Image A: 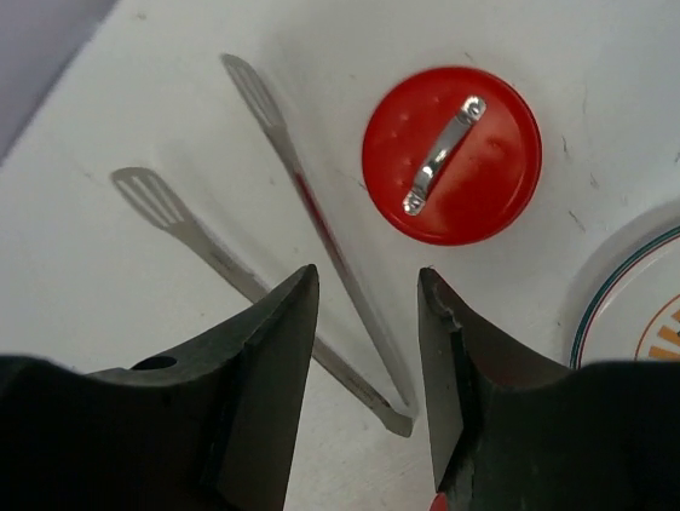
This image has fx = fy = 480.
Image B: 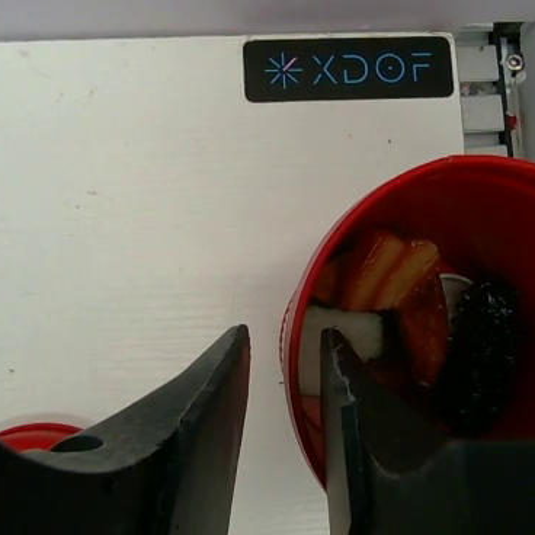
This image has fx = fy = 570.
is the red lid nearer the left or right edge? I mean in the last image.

left

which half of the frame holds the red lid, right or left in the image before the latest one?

right

